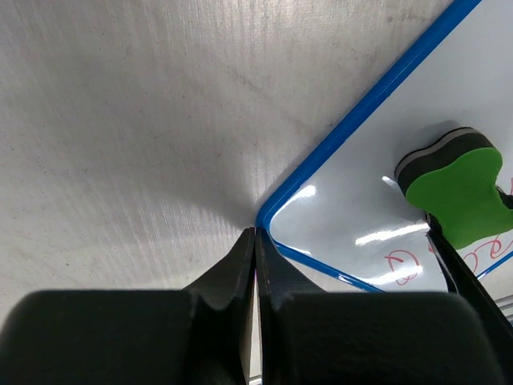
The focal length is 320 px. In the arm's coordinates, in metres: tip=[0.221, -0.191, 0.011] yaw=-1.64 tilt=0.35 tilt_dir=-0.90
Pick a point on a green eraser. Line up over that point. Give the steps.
Green eraser: pixel (446, 178)
Going straight down, the gripper lands at: (244, 228)
Gap right in the picture ≈ 0.088 m
Gap up in the picture ≈ 0.027 m
Picture right, in the arm's axes = (cos(yaw), sin(yaw)) = (cos(-1.64), sin(-1.64)) = (-0.069, -0.998)
Picture up, in the arm's axes = (-sin(yaw), cos(yaw)) = (0.998, -0.069)
Move = gap right * picture right + gap up * picture up = 0.088 * (-0.069, -0.998) + 0.027 * (0.998, -0.069) = (0.021, -0.090) m
Target = tip + move = (0.221, -0.191) + (0.021, -0.090) = (0.242, -0.281) m
Length of the move = sqrt(0.021^2 + (-0.090)^2) = 0.092 m
Lined up before moving (within 0.02 m)? 0.092 >= 0.02, so no
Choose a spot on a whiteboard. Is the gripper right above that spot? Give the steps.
Whiteboard: pixel (349, 222)
Going straight down, the gripper lands at: (244, 228)
Gap right in the picture ≈ 0.058 m
Gap up in the picture ≈ -0.007 m
Picture right, in the arm's axes = (cos(yaw), sin(yaw)) = (cos(-1.64), sin(-1.64)) = (-0.069, -0.998)
Picture up, in the arm's axes = (-sin(yaw), cos(yaw)) = (0.998, -0.069)
Move = gap right * picture right + gap up * picture up = 0.058 * (-0.069, -0.998) + (-0.007) * (0.998, -0.069) = (-0.011, -0.057) m
Target = tip + move = (0.221, -0.191) + (-0.011, -0.057) = (0.210, -0.248) m
Length of the move = sqrt((-0.011)^2 + (-0.057)^2) = 0.058 m
Lined up (within 0.02 m)? 0.058 >= 0.02, so no
